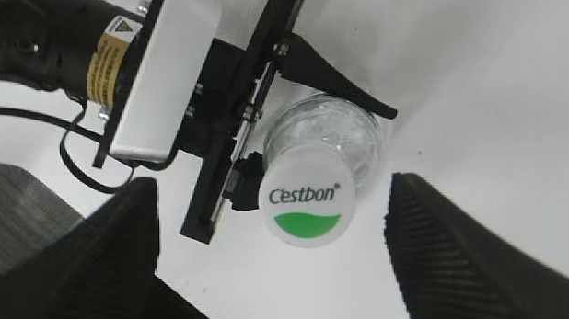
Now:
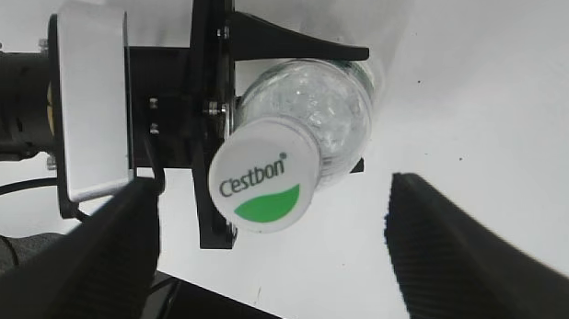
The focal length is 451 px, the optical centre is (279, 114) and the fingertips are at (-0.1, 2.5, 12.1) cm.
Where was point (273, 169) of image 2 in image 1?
[324, 194]
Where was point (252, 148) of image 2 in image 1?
[313, 170]
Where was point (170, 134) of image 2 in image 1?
[204, 123]
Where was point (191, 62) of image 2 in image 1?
[242, 64]
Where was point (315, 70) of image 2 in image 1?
[353, 113]
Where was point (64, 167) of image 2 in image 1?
[118, 122]
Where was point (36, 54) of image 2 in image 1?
[98, 2]
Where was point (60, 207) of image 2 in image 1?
[96, 155]
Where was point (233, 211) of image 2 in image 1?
[273, 218]
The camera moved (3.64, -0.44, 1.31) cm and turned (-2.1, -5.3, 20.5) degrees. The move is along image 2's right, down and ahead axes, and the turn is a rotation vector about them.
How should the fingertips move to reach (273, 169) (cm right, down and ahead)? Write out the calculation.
Same point in image 1: (324, 194)
Lens distortion: small
Without the rotation = (324, 194) rotated by (2.1, 5.3, -20.5) degrees = (388, 150)
Shift in x = 388 - 273 = 115 px
Pixels from centre = 388 - 279 = 109 px
Depth = (focal length · move right - pixels from centre · move ahead) / shift = (451 · 3.64 - 109 · 1.31) / 115 = (1641.64 - 142.79) / 115 = 1498.85 / 115 = 13.0 cm
Right of the camera = (x - centre x) · depth / focal length = (273 - 279) · 13.0 / 451 = -0.2 cm
Down from the camera = (y - centre y) · depth / focal length = (169 - 114) · 13.0 / 451 = 1.6 cm
From the fingertips = (right, down, depth) - fingertips = (-0.2, 1.6, 13.0) - (-0.1, 2.5, 12.1) = (-0.1, -0.9, 0.9) cm
Between the fingers? maybe
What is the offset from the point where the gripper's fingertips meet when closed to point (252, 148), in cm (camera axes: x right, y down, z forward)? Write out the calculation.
Same point in image 1: (313, 170)
Lens distortion: small
Without the rotation = (313, 170) rotated by (2.1, 5.3, -20.5) degrees = (369, 131)
Shift in x = 369 - 252 = 117 px
Pixels from centre = 369 - 279 = 90 px
Depth = (focal length · move right - pixels from centre · move ahead) / shift = (451 · 3.64 - 90 · 1.31) / 117 = (1641.64 - 117.9) / 117 = 1523.74 / 117 = 13.0 cm
Right of the camera = (x - centre x) · depth / focal length = (252 - 279) · 13.0 / 451 = -0.8 cm
Down from the camera = (y - centre y) · depth / focal length = (148 - 114) · 13.0 / 451 = 1.0 cm
From the fingertips = (right, down, depth) - fingertips = (-0.8, 1.0, 13.0) - (-0.1, 2.5, 12.1) = (-0.7, -1.5, 0.9) cm
Between the fingers? maybe
